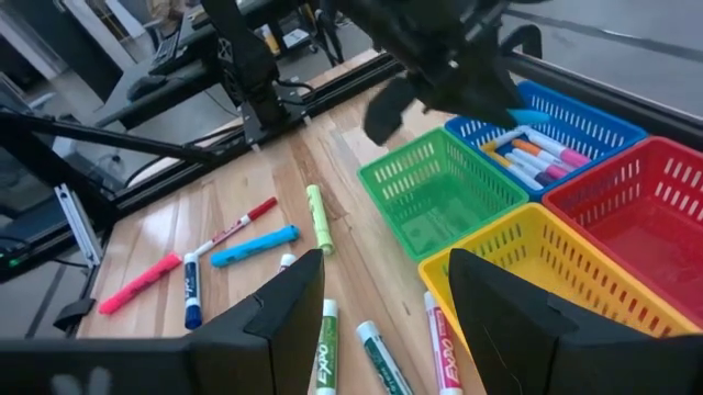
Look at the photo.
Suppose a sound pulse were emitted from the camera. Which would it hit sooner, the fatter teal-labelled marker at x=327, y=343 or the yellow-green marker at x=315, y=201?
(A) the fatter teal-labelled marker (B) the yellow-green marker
(A)
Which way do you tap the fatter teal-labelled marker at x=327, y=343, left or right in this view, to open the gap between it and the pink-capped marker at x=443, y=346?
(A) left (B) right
(A)
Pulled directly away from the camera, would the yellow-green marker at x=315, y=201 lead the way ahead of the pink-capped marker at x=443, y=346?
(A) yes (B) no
(A)
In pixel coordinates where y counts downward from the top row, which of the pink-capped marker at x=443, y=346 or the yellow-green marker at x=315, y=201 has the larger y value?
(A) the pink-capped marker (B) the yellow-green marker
(A)
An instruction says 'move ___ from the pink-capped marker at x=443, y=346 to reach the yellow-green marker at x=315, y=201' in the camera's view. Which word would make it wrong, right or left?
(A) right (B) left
(A)
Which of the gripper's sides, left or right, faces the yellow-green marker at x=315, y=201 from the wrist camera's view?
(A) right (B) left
(B)
